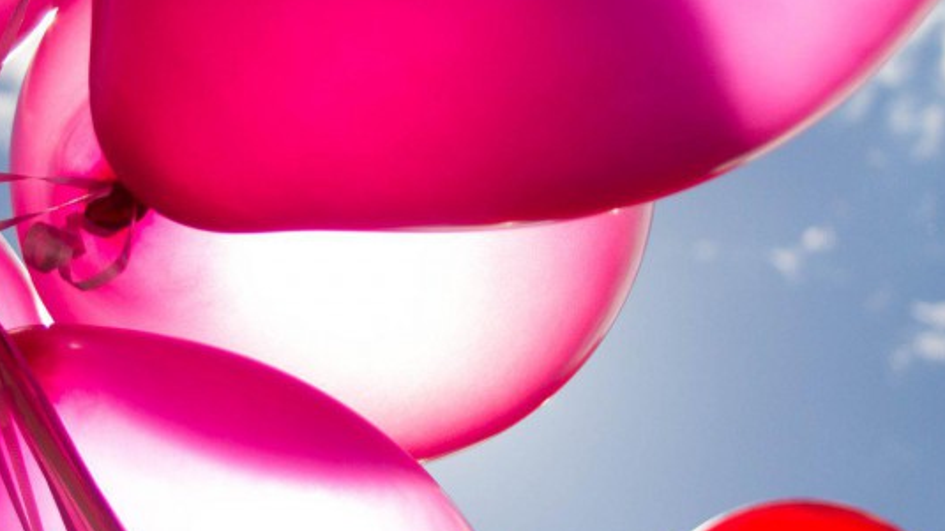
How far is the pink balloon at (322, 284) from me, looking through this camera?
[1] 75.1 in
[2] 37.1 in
2
